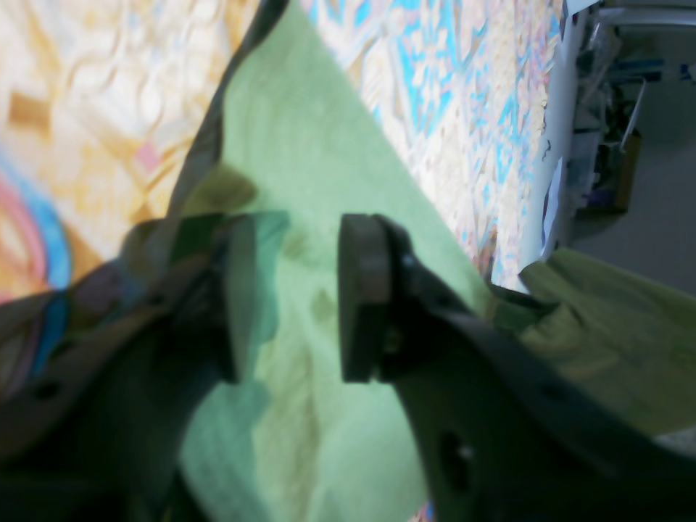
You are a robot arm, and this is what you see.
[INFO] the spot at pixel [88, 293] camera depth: 89 mm
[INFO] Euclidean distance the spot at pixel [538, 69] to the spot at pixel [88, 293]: 612 mm
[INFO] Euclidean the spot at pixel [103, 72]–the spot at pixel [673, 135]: 1994 mm
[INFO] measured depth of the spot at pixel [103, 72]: 86 mm
